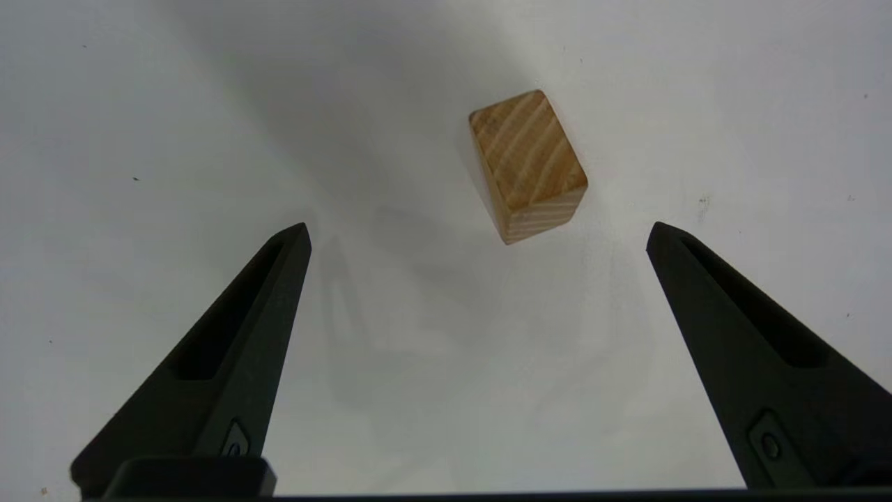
The depth at the small light-wood block seen at (537, 180) is 132 millimeters.
The small light-wood block seen at (537, 180) is roughly 27 millimeters across.
The length of the small light-wood block seen at (537, 180) is about 45 millimeters.
